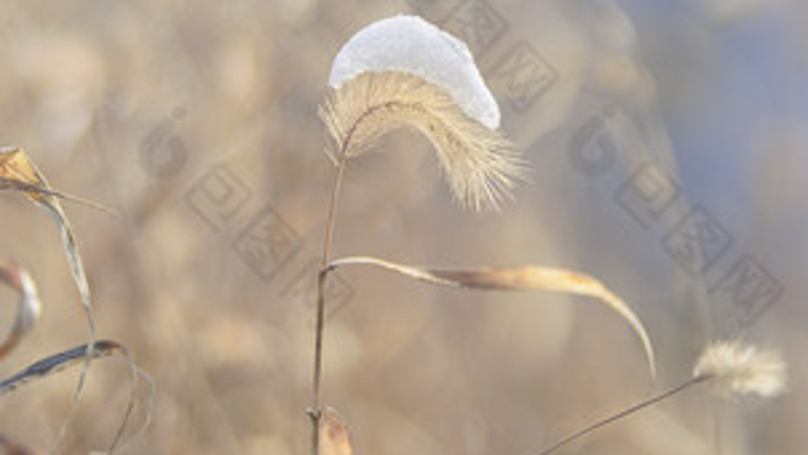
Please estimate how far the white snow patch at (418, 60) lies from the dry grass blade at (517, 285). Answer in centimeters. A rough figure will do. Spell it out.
Six centimetres

